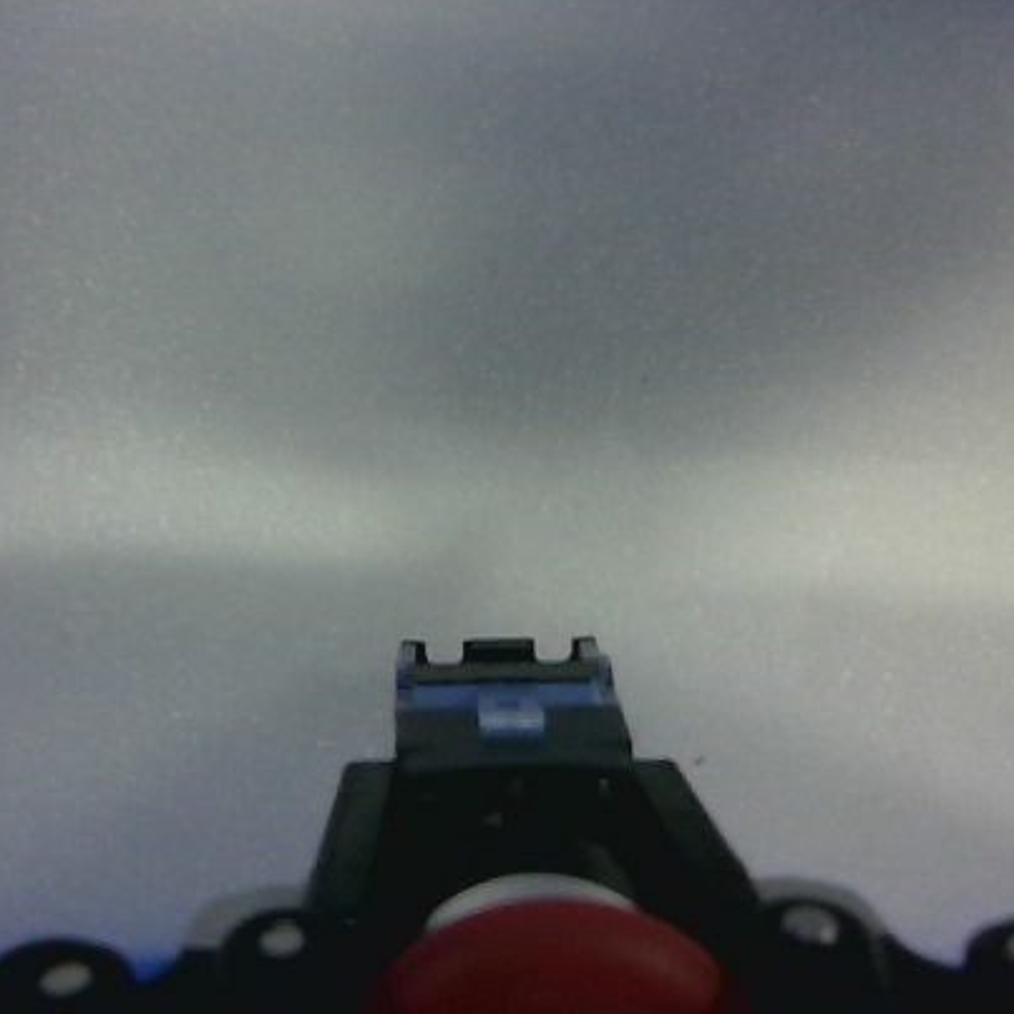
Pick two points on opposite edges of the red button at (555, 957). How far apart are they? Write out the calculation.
True size ≈ 2.8 cm
Edges: (401, 957), (710, 957)
Apparent size = 710 − 401 = 309 px
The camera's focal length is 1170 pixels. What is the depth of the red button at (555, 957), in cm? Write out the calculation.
Depth = focal length × true size ÷ apparent size = 1170 × 2.8 ÷ 309 = 10.6 cm
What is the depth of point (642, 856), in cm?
12.7
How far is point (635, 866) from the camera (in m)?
0.128
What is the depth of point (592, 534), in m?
0.190
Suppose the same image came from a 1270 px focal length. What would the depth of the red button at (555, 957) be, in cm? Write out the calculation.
Depth = focal length × true size ÷ apparent size = 1270 × 2.8 ÷ 309 = 11.5 cm
